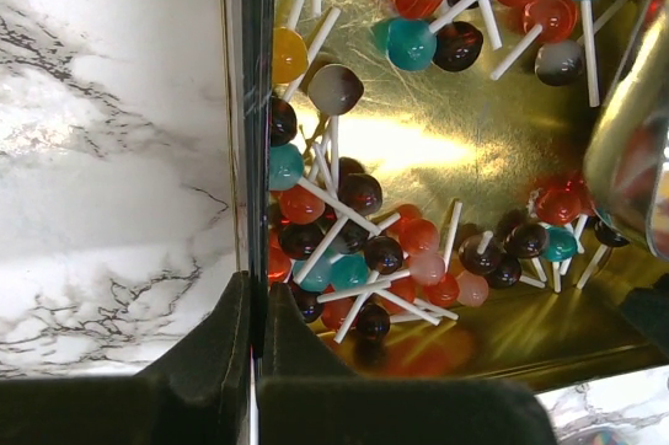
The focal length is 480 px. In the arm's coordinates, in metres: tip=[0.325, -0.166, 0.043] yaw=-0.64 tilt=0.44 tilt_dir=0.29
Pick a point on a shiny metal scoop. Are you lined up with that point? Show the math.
Shiny metal scoop: pixel (632, 160)
Going straight down, the gripper lands at: (251, 249)
Gap right in the picture ~ 0.104 m
Gap up in the picture ~ 0.039 m
Picture right, in the arm's axes = (cos(yaw), sin(yaw)) = (cos(-0.64), sin(-0.64)) = (0.802, -0.597)
Picture up, in the arm's axes = (-sin(yaw), cos(yaw)) = (0.597, 0.802)
Move = gap right * picture right + gap up * picture up = 0.104 * (0.802, -0.597) + 0.039 * (0.597, 0.802) = (0.107, -0.031) m
New position = tip + move = (0.325, -0.166) + (0.107, -0.031) = (0.432, -0.197) m
Distance to move = sqrt(0.107**2 + (-0.031)**2) = 0.111 m
Lined up (within 0.02 m)? 0.111 >= 0.02, so no
